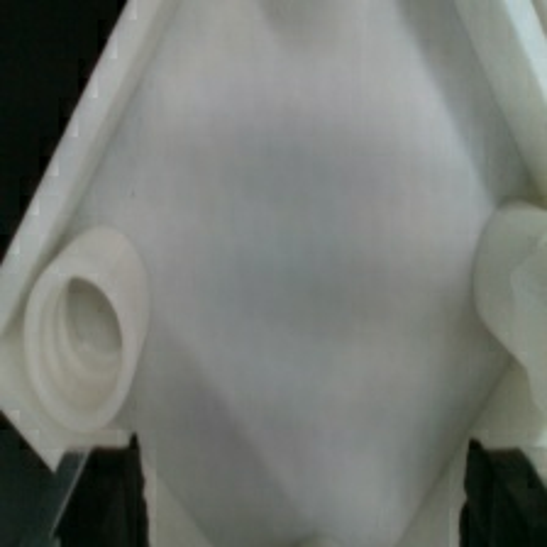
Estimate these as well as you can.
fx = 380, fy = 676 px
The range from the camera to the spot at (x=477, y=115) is 14.9 cm.
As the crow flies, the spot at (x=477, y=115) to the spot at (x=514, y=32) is 2.8 cm.
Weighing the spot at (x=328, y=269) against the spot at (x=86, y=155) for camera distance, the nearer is the spot at (x=86, y=155).
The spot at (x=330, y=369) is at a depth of 15.8 cm.
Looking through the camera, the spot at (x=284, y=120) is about 14.2 cm away.
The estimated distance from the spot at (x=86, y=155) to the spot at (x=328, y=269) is 8.8 cm.
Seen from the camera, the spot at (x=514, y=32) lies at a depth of 12.2 cm.
